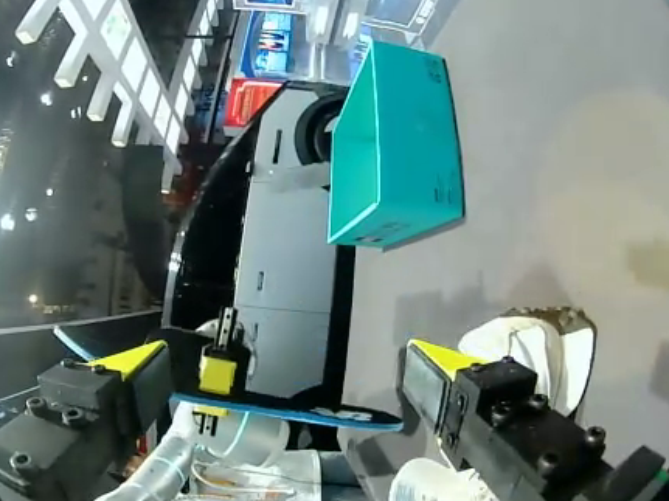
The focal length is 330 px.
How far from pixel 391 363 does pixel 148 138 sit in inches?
244.25

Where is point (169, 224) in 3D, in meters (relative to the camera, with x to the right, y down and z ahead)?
(-2.750, -0.427, 5.032)

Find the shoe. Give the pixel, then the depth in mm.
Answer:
[530, 346], 217 mm

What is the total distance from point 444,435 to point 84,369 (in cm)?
10.6

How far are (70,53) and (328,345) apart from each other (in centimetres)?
502.0

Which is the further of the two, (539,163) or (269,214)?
(269,214)

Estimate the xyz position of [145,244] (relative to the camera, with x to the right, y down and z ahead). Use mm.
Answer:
(-3170, -74, 4899)

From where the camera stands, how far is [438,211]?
0.458 metres

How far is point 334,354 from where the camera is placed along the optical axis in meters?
2.688

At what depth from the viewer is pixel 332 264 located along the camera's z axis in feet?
9.170

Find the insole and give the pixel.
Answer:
(281, 413)

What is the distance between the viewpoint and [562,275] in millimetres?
269

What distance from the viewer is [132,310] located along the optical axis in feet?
16.032

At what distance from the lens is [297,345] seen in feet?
8.621

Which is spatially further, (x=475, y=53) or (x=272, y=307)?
(x=272, y=307)

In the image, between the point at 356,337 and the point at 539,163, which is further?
the point at 356,337

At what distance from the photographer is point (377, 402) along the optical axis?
0.715 meters

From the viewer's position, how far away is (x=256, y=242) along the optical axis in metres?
2.637

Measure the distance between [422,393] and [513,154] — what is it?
13.83 inches
